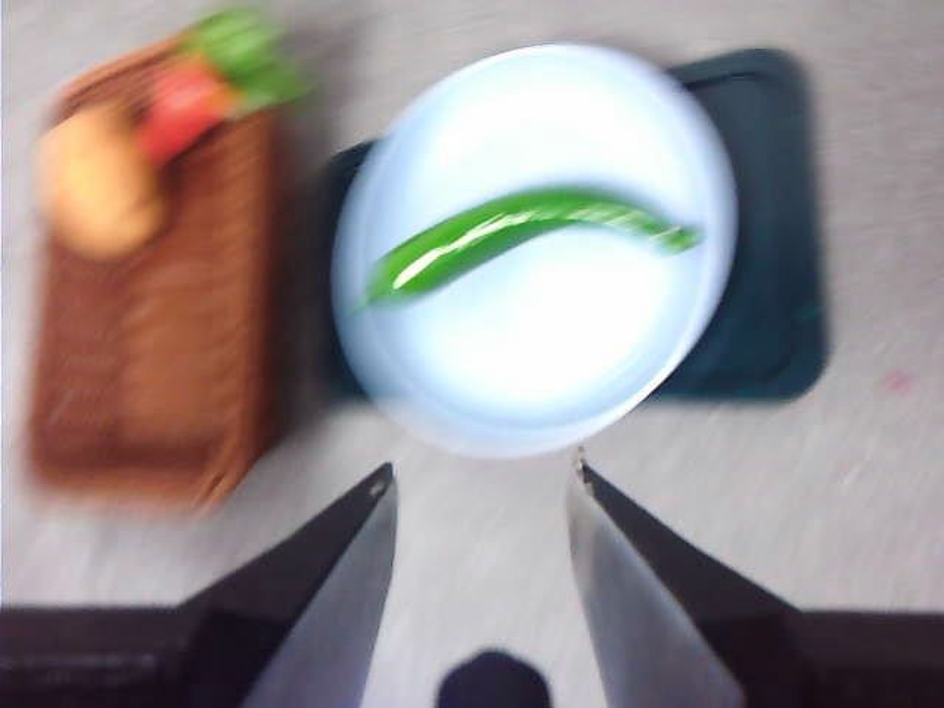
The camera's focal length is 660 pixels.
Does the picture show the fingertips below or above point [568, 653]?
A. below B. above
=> B.
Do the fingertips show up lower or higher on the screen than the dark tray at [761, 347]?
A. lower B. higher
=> A.
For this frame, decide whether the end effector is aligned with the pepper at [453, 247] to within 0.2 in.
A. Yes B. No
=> B.
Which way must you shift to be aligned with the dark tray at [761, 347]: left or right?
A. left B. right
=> B.
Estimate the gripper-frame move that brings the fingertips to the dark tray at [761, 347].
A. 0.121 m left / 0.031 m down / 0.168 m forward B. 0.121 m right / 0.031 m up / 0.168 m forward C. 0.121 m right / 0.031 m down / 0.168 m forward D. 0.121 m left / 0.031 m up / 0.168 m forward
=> C.
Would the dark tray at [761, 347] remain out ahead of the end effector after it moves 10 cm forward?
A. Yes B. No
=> A.
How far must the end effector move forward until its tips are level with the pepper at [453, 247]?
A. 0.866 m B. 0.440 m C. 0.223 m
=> C.
